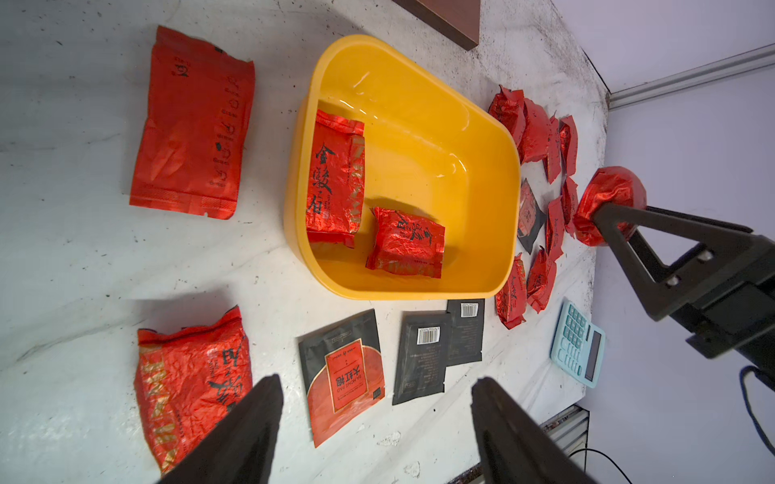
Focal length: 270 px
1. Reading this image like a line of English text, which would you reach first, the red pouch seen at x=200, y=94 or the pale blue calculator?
the red pouch
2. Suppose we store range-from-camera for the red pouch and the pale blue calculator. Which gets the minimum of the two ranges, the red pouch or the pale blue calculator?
the red pouch
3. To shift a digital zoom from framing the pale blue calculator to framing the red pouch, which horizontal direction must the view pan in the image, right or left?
left
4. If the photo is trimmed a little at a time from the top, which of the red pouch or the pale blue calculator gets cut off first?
the red pouch
